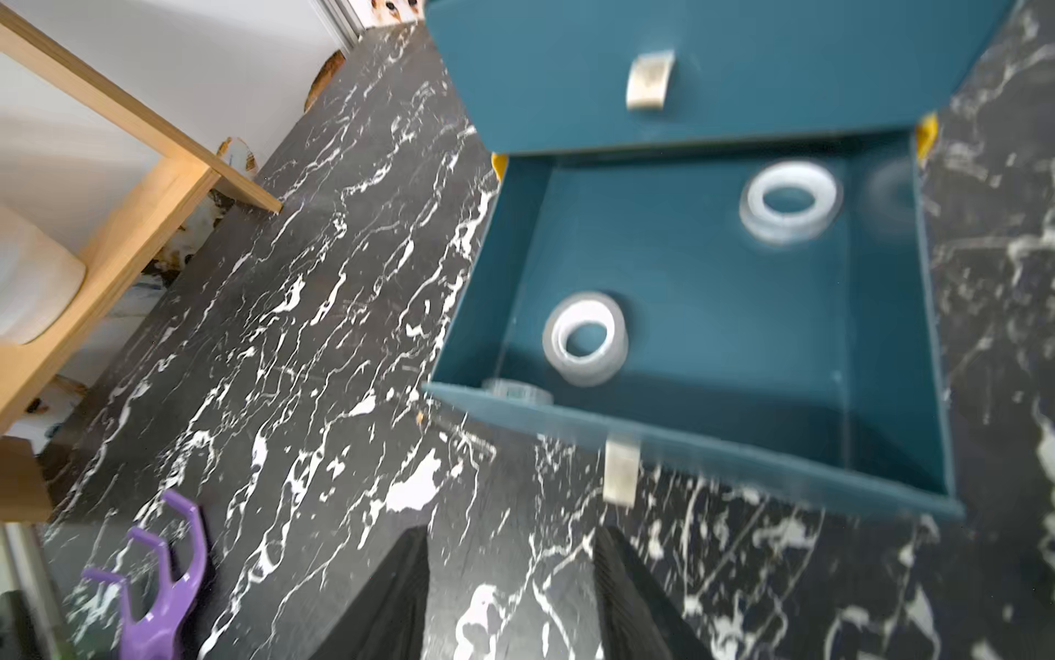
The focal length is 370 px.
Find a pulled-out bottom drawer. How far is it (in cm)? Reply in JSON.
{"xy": [775, 386], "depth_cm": 18.0}
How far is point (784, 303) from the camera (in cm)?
19.3
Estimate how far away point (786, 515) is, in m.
0.161
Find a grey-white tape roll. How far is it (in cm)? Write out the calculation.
Position in the image: (588, 308)
Edges: (576, 294), (593, 385)
Apparent size = √((593 − 576)² + (385 − 294)²) = 93 px
Real size ≈ 5.2 cm
Depth = focal length × real size ÷ apparent size = 370 × 5.2 ÷ 93 = 20.7 cm
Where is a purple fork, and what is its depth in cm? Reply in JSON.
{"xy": [148, 636], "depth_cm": 24.2}
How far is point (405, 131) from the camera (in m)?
0.417
